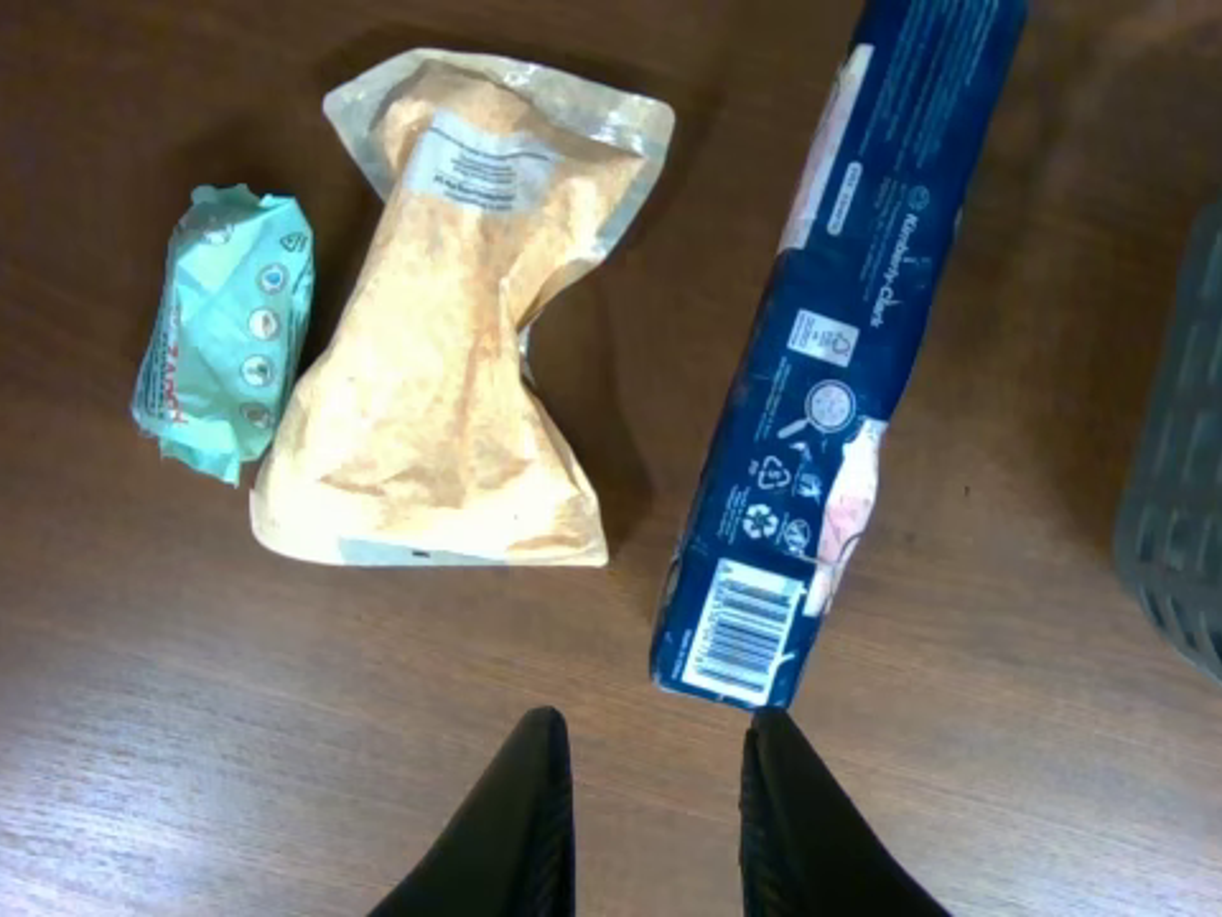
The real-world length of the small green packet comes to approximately 0.111 meters.
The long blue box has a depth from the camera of 0.282 meters.
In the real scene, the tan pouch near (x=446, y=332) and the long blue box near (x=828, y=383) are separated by 0.154 meters, point to point.
